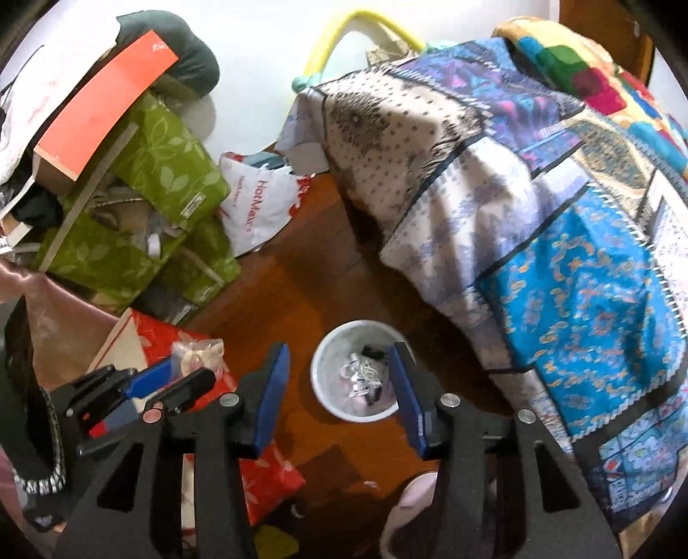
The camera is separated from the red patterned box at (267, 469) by 443 mm.
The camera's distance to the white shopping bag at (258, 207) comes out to 708 mm.
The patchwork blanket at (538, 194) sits 185 mm from the camera.
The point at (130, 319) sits 441 mm from the camera.
